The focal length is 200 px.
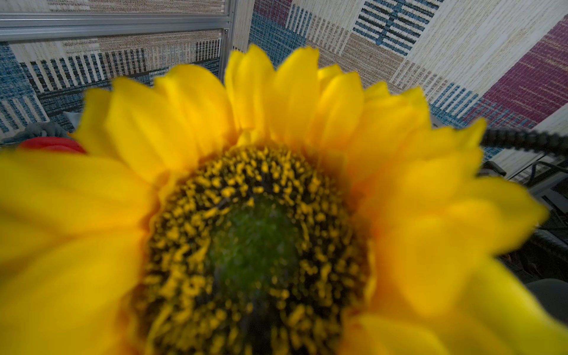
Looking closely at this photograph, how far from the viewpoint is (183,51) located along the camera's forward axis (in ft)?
2.141

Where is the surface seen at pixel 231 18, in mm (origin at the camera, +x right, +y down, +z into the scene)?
(-155, -517, 710)

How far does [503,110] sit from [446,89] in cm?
13.2

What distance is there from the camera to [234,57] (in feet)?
0.311

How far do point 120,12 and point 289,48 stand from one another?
46.3cm

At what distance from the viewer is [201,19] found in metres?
0.624

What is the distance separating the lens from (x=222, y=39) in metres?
0.755

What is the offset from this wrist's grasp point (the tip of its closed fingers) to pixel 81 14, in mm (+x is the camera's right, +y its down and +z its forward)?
(-387, -346, 300)

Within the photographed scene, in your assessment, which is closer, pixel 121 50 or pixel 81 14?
pixel 81 14

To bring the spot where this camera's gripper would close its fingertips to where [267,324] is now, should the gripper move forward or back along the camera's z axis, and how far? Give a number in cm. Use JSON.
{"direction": "back", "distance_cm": 3.9}

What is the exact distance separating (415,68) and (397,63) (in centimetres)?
4.6

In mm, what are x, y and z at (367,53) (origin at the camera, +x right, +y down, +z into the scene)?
(264, -317, 562)

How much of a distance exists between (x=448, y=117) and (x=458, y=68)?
4.62 inches

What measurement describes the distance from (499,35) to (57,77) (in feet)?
3.139

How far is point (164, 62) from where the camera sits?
61.6 centimetres

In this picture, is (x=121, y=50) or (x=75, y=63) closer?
(x=75, y=63)

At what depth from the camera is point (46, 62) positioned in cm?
40.2

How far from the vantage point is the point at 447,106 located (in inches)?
21.00

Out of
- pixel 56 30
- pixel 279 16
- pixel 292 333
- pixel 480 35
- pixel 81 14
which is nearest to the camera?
pixel 292 333

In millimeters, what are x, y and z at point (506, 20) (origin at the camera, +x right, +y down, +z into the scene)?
(481, -295, 412)

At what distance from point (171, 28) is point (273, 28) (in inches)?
12.44

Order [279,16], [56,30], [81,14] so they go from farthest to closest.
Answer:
1. [279,16]
2. [81,14]
3. [56,30]

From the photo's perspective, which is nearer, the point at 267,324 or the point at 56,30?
the point at 267,324

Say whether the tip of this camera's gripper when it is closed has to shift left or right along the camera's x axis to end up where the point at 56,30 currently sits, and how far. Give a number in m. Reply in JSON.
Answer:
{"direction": "left", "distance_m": 0.409}

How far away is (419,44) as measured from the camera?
496 millimetres

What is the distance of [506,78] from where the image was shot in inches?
17.88

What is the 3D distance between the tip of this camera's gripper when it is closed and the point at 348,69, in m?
0.661
